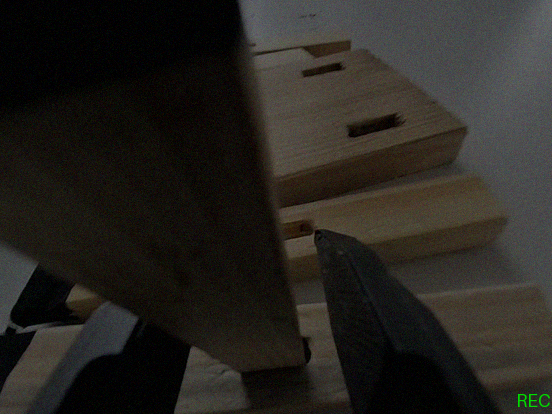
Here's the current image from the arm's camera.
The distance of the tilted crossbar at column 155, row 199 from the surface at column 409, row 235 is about 4.9 in.
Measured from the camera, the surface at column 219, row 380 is 3.8 in away.
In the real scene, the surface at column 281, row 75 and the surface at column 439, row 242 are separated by 7.0 in, point to point.
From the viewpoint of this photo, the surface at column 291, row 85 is 8.3 in away.
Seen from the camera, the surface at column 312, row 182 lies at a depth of 6.0 in.
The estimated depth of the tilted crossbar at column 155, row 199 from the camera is 1.3 in.
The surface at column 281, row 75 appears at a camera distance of 8.7 in.
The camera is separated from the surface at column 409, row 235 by 4.9 in.
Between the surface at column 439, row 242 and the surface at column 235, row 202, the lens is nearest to the surface at column 235, row 202.
